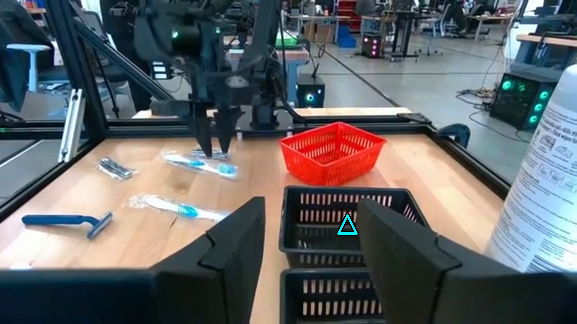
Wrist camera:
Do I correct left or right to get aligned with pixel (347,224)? right
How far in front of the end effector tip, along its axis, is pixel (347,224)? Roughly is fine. 231 mm
